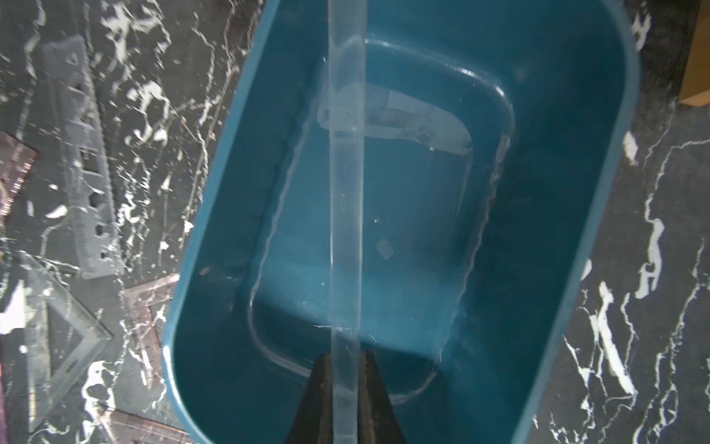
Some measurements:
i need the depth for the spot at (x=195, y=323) Approximately 4.9in.
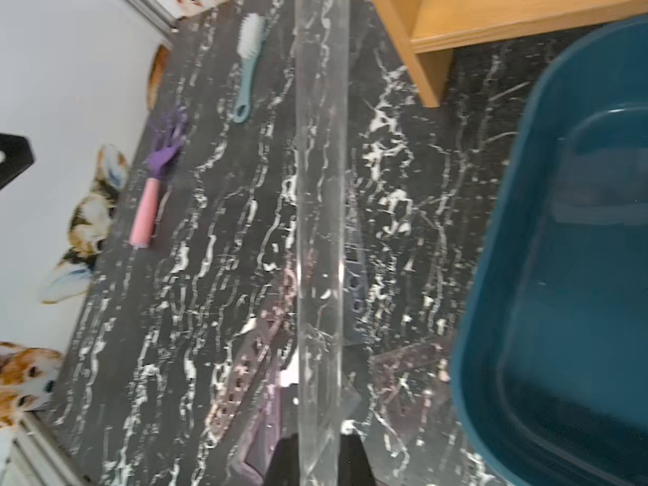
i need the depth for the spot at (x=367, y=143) Approximately 14.5in.
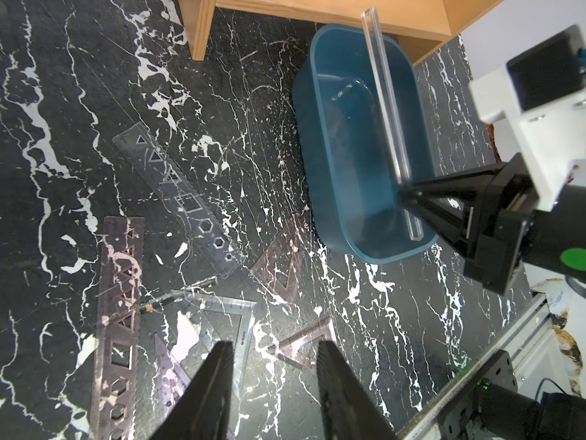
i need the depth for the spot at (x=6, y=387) Approximately 6.4in.
